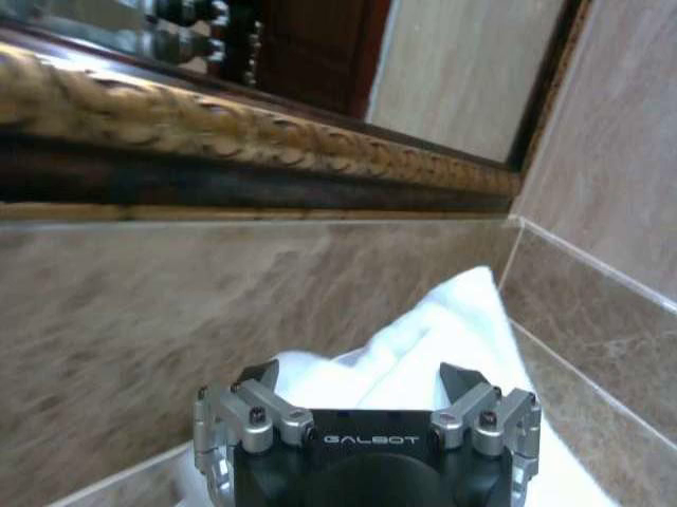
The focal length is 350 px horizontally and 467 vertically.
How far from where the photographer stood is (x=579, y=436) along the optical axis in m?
0.363

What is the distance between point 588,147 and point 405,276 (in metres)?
0.329

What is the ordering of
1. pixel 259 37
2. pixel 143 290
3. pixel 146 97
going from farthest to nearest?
pixel 259 37
pixel 143 290
pixel 146 97

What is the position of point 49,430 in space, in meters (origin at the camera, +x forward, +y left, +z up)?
(0.160, 0.139, -0.062)

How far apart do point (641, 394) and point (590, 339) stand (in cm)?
6.8

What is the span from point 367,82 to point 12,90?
0.671 m

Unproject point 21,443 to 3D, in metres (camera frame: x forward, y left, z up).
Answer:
(0.154, 0.145, -0.064)

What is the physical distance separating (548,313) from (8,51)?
1.840 ft

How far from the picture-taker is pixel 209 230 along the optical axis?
0.184 metres

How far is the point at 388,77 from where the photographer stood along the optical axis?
677 millimetres

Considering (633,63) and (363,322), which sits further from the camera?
(633,63)

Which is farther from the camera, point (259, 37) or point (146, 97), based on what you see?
point (259, 37)

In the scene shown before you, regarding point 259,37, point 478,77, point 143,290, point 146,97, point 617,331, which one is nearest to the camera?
point 146,97

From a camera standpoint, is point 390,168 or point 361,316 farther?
point 361,316

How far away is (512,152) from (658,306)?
223mm

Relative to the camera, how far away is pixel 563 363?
1.560 feet

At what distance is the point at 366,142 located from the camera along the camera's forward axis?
0.225 m

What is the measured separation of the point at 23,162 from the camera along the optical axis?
121 mm

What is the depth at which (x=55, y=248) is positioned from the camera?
0.138 m

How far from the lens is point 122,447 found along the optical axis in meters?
0.190

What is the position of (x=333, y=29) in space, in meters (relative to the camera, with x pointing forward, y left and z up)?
(0.812, 0.026, 0.400)

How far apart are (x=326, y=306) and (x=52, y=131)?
18.8cm

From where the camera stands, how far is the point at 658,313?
415 mm
